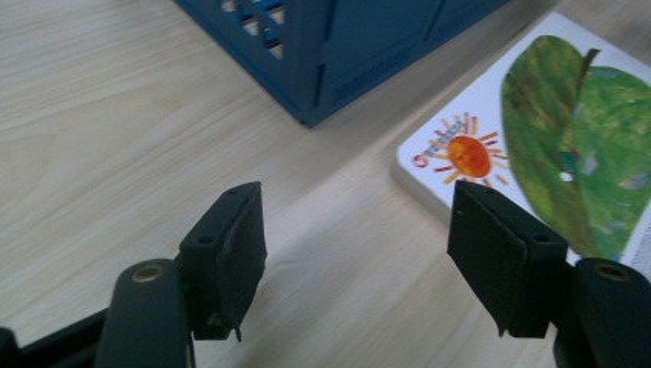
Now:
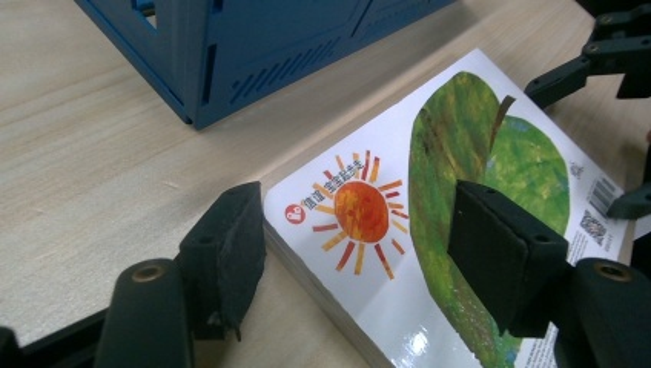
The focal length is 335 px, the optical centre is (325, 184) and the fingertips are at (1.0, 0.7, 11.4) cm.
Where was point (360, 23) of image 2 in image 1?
[431, 29]
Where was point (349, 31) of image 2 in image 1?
[421, 37]
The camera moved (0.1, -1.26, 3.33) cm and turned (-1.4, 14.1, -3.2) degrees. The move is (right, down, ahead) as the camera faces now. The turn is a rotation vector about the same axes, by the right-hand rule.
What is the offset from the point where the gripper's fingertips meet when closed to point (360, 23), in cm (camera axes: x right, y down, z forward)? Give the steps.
Match in image 1: (431, 29)
Lens distortion: small
Without the rotation = (431, 29) rotated by (1.4, -14.1, 3.2) degrees = (354, 30)
Parallax in y = 30 - 23 = 7 px, too small to triangulate
Depth ≈ 15.3 cm
Right of the camera = (x - centre x) × depth / focal length = (360 - 325) × 15.3 / 335 = 1.6 cm
Down from the camera = (y - centre y) × depth / focal length = (23 - 184) × 15.3 / 335 = -7.4 cm
From the fingertips = (right, down, depth) - fingertips = (1.6, -7.4, 15.3) - (1.0, 0.7, 11.4) = (0.6, -8.1, 3.9) cm
Between the fingers? no
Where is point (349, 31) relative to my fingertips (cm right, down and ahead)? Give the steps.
Match in image 1: (421, 37)
Lens distortion: small
Without the rotation = (421, 37) rotated by (1.4, -14.1, 3.2) degrees = (345, 37)
Parallax in y = 37 - 31 = 6 px, too small to triangulate
Depth ≈ 15.2 cm
Right of the camera = (x - centre x) × depth / focal length = (349 - 325) × 15.2 / 335 = 1.1 cm
Down from the camera = (y - centre y) × depth / focal length = (31 - 184) × 15.2 / 335 = -6.9 cm
From the fingertips = (right, down, depth) - fingertips = (1.1, -6.9, 15.2) - (1.0, 0.7, 11.4) = (0.1, -7.6, 3.8) cm
Between the fingers? no
